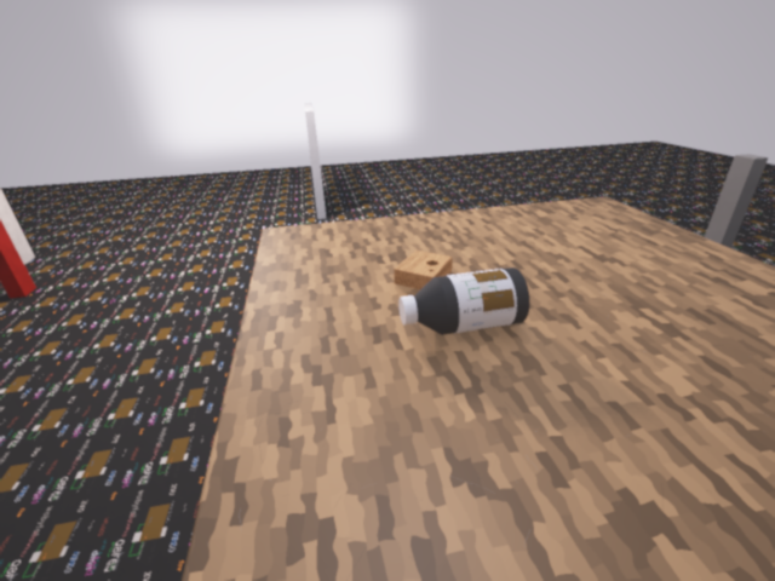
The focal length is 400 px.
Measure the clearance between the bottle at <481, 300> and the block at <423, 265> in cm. 5
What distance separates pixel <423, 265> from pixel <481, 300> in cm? 15
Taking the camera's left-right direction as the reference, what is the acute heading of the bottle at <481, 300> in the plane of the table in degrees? 12
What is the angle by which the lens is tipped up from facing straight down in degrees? 61
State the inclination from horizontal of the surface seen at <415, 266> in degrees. 1
